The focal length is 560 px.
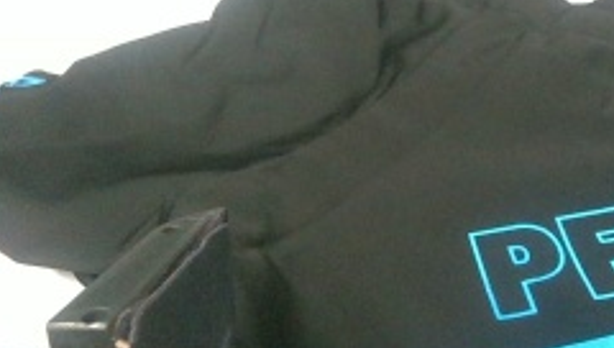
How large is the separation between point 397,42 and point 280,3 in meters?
0.09

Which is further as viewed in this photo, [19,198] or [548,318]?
[19,198]

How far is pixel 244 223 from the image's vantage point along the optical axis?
0.24 m

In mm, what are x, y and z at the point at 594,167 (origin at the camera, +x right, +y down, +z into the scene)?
(117, -3, 213)

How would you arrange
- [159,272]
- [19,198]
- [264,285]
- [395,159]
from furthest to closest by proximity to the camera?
[19,198] → [395,159] → [264,285] → [159,272]

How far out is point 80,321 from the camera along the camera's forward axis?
0.07m

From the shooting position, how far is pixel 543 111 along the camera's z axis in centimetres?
24.1

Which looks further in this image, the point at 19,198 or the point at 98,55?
the point at 98,55

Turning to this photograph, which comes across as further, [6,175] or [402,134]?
[6,175]

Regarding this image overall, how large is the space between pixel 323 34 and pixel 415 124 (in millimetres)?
98

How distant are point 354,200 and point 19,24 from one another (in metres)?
0.32

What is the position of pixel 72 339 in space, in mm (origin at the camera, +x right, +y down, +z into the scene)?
(-26, 18, 65)

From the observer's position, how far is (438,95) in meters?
0.26

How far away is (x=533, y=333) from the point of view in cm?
17.4

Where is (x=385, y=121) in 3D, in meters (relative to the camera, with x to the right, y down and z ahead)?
(0.037, -0.024, 0.261)

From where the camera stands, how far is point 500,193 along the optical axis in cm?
21.6

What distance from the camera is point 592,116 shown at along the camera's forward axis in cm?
23.1

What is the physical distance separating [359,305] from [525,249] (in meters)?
0.07

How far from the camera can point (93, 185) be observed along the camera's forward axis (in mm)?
276

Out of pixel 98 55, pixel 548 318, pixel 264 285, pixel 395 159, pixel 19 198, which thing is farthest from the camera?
pixel 98 55

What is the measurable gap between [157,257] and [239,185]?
174mm

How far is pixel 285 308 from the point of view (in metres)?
0.20

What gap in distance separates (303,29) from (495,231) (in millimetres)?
180
